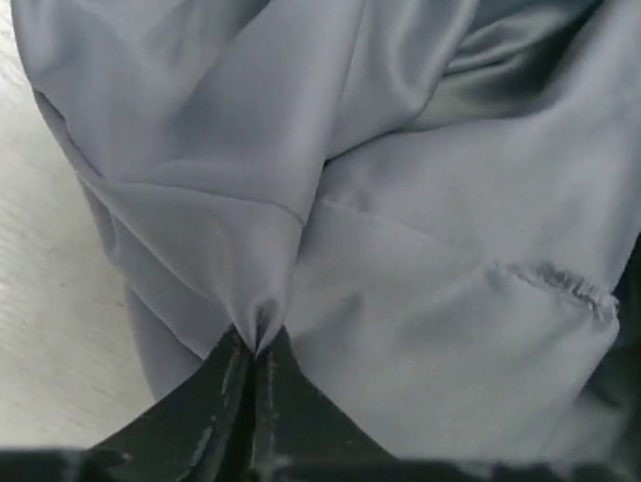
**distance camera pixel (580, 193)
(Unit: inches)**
8.1 in.

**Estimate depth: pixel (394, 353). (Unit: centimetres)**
19.2 cm.

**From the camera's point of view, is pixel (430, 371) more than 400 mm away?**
No.

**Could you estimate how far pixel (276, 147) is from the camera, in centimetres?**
17.3 cm.

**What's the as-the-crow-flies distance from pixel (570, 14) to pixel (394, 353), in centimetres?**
12.2 cm.

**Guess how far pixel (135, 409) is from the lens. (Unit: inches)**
9.9 in.

